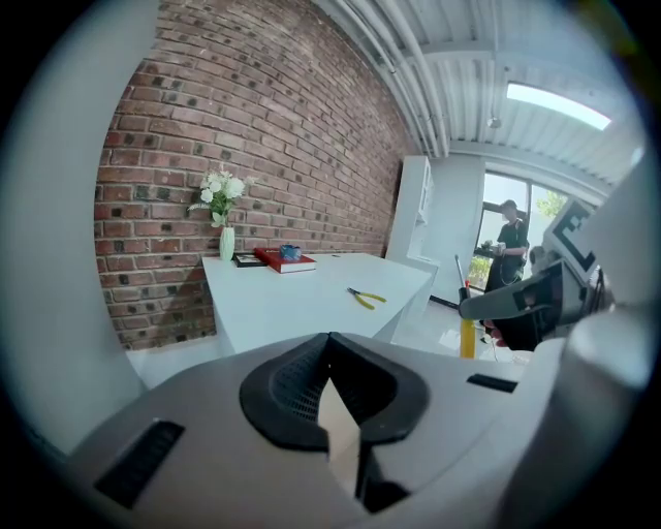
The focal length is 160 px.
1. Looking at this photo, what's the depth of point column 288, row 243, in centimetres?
79.3 centimetres
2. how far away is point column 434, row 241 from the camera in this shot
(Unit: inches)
90.0 inches
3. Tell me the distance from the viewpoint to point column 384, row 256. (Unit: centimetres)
186.3 centimetres
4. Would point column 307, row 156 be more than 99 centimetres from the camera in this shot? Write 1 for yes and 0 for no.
0
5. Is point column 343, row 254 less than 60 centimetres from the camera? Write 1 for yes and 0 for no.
0
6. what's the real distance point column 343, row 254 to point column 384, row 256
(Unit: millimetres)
967 millimetres
